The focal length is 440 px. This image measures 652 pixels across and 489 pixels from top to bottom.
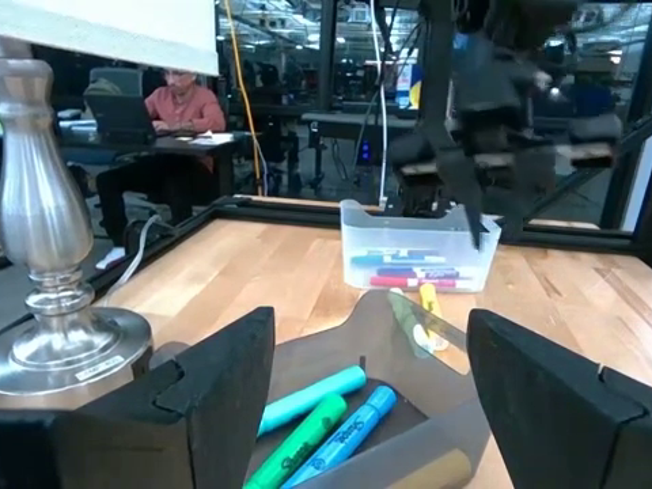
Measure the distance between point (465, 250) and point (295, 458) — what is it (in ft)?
1.11

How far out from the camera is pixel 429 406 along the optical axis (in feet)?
1.09

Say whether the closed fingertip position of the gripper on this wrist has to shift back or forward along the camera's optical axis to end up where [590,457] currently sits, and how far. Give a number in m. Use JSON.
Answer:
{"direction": "back", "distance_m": 0.046}

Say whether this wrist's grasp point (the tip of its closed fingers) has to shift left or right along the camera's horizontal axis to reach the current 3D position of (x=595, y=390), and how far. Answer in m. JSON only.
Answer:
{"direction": "right", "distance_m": 0.030}

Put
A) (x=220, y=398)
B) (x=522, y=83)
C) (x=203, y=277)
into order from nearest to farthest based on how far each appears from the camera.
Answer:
(x=220, y=398), (x=522, y=83), (x=203, y=277)

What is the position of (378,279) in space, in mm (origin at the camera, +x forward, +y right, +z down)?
(547, 65, 43)

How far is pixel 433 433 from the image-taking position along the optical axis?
9.22 inches

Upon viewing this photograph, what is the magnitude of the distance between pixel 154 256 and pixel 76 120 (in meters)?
2.17

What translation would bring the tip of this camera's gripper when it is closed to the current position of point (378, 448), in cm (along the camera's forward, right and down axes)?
(9.9, 1.4, 7.8)

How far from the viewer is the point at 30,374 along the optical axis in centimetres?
32.0

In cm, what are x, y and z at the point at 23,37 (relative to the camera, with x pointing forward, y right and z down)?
(21.0, -14.4, -9.9)

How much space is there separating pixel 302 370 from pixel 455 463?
5.46 inches

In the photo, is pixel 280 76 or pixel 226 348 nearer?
pixel 226 348

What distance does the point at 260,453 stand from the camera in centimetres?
29.8

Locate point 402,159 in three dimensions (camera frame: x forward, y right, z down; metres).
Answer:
(0.426, 0.074, -0.082)

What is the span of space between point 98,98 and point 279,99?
1.56 meters

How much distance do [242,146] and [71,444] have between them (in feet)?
7.57

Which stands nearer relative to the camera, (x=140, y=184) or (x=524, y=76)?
(x=524, y=76)

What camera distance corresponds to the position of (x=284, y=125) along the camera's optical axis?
3.39 meters

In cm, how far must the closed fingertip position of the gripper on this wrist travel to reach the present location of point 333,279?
46.3

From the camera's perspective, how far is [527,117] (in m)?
0.35

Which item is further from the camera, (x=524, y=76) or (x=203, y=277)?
(x=203, y=277)

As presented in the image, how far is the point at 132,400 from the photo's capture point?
0.197 ft

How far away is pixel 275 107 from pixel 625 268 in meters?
2.88

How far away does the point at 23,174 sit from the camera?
287 mm

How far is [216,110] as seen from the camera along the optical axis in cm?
236.1

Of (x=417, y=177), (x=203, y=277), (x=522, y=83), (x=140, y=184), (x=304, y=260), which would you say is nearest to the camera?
(x=522, y=83)
